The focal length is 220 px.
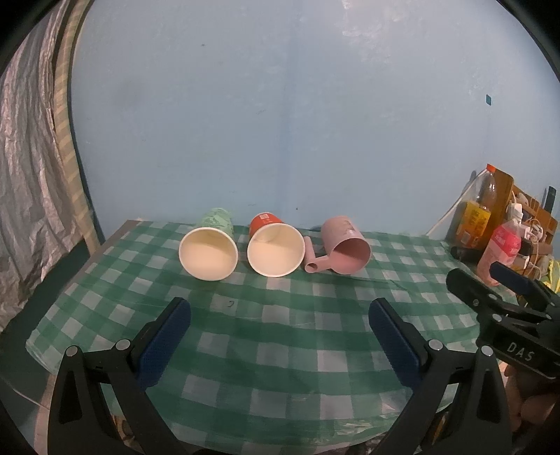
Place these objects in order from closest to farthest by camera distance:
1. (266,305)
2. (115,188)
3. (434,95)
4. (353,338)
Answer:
(353,338)
(266,305)
(434,95)
(115,188)

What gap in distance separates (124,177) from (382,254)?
2.010 feet

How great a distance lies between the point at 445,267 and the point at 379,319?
1.486 ft

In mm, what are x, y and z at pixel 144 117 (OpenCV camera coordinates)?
(-282, -248, 336)

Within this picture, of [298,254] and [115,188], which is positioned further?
[115,188]

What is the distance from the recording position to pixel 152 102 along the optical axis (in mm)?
322

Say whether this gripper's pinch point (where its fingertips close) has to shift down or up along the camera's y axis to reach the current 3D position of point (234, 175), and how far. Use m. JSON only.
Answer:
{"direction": "up", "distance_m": 0.156}

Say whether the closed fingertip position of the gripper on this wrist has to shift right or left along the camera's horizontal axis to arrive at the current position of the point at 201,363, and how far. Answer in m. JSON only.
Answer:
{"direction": "left", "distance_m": 0.084}

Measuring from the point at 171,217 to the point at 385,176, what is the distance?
1.631 ft

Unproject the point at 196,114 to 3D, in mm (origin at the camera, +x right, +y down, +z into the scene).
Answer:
(-160, -235, 348)

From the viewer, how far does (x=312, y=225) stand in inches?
18.93

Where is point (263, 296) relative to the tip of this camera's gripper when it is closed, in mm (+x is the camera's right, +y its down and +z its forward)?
(-22, 51, 164)

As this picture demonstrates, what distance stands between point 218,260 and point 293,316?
14.0cm

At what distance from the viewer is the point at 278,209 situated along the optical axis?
1.506 feet

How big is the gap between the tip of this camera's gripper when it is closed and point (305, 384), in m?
0.136

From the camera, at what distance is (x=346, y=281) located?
341mm

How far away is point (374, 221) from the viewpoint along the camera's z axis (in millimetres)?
479

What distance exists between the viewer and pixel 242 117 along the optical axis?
35.7cm

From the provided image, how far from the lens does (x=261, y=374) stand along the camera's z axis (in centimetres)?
19.3

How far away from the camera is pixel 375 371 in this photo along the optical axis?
0.199 meters

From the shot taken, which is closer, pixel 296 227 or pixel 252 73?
pixel 252 73

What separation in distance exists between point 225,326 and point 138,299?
13.8 cm

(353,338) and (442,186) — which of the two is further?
(442,186)

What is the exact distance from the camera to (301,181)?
42.8 cm

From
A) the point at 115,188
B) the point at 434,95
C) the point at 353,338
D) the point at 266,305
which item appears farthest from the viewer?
the point at 115,188

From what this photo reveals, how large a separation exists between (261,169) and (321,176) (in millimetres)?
122

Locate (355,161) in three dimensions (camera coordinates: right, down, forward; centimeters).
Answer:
(15.9, -15.4, 40.7)
